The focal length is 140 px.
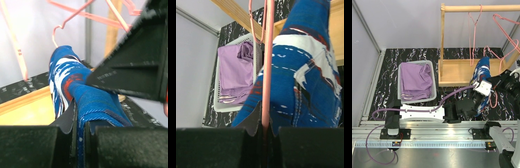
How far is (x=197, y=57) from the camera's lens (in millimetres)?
961

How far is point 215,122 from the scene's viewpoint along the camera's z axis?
80.6 cm

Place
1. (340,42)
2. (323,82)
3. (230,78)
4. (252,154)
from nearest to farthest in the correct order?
(252,154)
(323,82)
(340,42)
(230,78)

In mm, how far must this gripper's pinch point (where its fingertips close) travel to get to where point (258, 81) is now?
29

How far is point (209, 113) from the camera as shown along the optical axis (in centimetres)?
86.5

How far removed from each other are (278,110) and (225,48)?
0.634m

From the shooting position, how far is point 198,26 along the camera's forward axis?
0.978 m

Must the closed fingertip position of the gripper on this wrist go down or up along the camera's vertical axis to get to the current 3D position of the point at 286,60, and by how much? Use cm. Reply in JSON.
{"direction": "up", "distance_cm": 4.8}

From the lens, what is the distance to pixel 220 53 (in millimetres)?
719

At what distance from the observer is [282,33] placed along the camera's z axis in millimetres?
185

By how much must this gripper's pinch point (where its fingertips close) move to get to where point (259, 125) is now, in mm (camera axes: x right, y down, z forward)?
(-5, 4, -67)

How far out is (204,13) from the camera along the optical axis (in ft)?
2.938

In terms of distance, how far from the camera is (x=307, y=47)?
0.167m

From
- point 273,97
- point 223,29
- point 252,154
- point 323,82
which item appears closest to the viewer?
point 252,154

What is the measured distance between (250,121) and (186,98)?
92.9 cm

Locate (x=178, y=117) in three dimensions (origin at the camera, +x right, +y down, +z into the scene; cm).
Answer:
(-49.6, 20.1, 84.6)

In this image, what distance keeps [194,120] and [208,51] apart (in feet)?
1.629

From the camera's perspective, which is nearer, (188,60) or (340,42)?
(340,42)

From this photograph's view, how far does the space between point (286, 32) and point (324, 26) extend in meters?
0.060

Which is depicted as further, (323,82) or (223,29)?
(223,29)

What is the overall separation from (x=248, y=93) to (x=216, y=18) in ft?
2.067

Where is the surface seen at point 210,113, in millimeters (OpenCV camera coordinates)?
(-309, 184, 860)

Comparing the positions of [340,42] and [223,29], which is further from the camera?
[223,29]

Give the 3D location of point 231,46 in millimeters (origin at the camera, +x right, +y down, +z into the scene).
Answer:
(-142, -187, 691)

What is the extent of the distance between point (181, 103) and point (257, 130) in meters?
0.933

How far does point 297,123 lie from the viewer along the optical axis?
14.4 cm

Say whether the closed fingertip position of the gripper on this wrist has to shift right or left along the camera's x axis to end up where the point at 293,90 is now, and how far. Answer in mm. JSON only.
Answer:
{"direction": "right", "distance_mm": 31}
